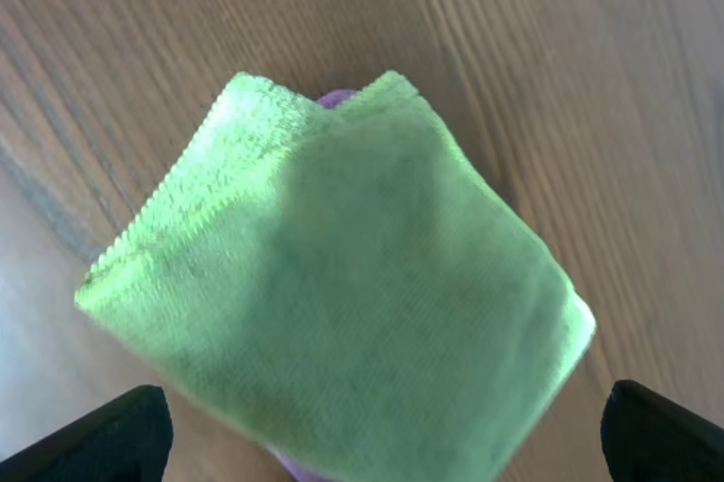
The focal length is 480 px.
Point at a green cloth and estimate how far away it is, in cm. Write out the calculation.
Location: (327, 281)
Opposite edges: (247, 435), (460, 148)
Size in pixels = √((460 - 247)² + (435 - 148)²) = 357 px
Physical size ≈ 11.3 cm
Distance = focal length · physical size / size in pixels = 480 · 11.3 / 357 = 15.2 cm
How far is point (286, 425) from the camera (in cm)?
13.2
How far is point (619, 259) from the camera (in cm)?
32.0
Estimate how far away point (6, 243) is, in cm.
15.8
